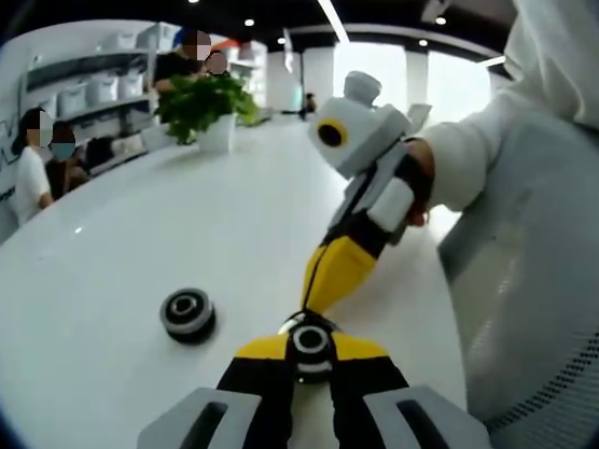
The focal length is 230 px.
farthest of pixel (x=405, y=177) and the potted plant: the potted plant
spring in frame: NO
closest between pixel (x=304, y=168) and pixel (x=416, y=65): pixel (x=304, y=168)
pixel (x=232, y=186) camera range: 0.407 m
